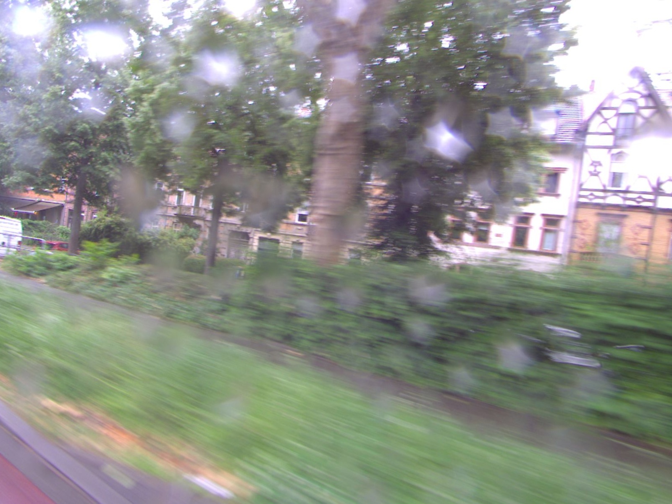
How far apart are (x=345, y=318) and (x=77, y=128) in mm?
23248

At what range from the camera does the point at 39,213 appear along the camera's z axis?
47798 mm

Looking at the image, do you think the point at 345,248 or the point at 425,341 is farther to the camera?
the point at 345,248

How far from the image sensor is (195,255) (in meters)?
33.9

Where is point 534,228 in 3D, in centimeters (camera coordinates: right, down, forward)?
(1277, -144, 2750)

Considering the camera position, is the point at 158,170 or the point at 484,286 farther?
the point at 158,170

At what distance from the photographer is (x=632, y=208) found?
2528 cm

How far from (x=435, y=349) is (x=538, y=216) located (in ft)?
82.4

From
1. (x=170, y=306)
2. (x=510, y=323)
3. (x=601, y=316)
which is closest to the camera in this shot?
(x=601, y=316)

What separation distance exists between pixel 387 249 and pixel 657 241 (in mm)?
19802

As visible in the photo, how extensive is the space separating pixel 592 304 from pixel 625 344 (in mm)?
562

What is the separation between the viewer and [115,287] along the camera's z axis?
9.02 meters

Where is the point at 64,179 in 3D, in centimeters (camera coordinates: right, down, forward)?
(-1899, -488, 2827)

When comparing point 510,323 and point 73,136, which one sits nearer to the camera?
point 510,323

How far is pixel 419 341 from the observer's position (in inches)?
226

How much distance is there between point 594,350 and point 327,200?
4.02 m

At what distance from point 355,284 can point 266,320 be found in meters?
1.66

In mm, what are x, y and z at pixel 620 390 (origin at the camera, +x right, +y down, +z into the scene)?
(3121, 1465, 4662)

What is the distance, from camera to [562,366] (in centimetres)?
503

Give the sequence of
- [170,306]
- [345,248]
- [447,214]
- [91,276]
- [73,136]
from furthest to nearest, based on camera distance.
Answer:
[73,136], [447,214], [91,276], [170,306], [345,248]

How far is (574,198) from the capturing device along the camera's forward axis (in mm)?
26776

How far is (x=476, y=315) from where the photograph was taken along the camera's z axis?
5.10m

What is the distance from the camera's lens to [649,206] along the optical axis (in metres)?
24.9
